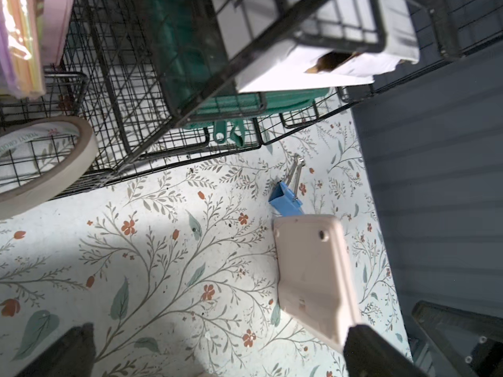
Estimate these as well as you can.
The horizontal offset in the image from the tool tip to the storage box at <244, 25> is 1.2 cm to the right.
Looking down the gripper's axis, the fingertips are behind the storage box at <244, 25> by 7.2 cm.
